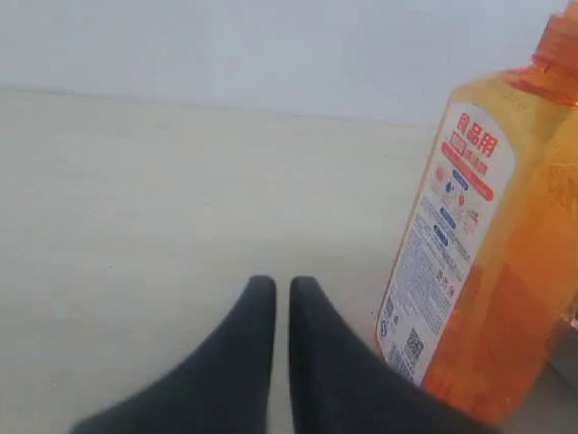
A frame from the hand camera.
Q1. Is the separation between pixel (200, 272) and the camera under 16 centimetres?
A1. No.

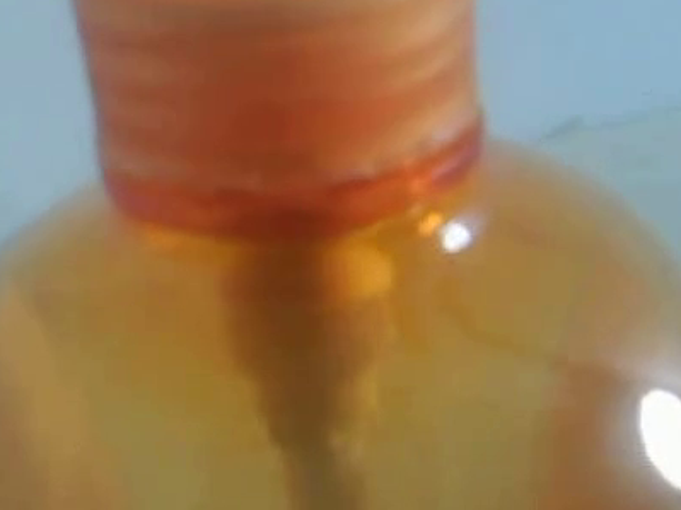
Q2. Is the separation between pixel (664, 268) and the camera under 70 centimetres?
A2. Yes.

